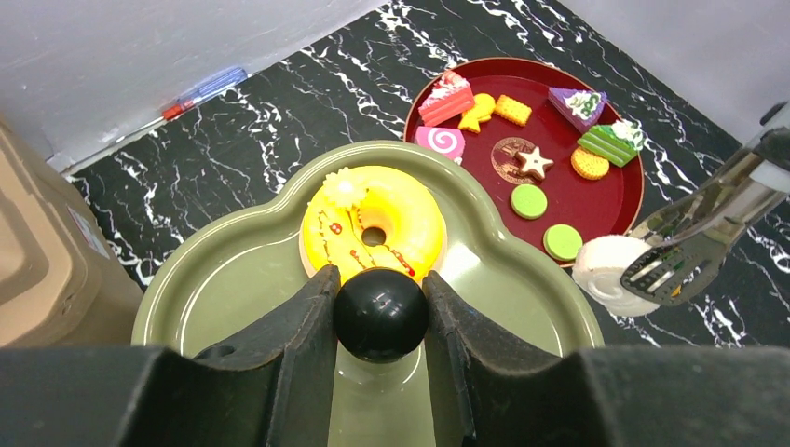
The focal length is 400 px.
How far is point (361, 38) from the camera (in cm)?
58.1
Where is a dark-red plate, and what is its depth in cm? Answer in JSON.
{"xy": [596, 205], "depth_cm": 49.9}
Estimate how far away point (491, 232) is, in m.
0.197
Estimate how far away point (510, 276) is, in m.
0.197
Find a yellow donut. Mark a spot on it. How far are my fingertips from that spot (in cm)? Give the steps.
Where the fingertips would meet: at (381, 275), depth ≈ 14.9 cm
Yellow donut: at (369, 196), depth ≈ 17.8 cm
Ahead = object depth − fingertip depth = 17.8 − 14.9 = 2.9 cm
Right of the fingertips ≈ -0.6 cm
Down from the fingertips ≈ -3.2 cm
Distance = √(ahead² + right² + down²) = √(2.9² + (-0.6)² + (-3.2)²) = 4.4 cm
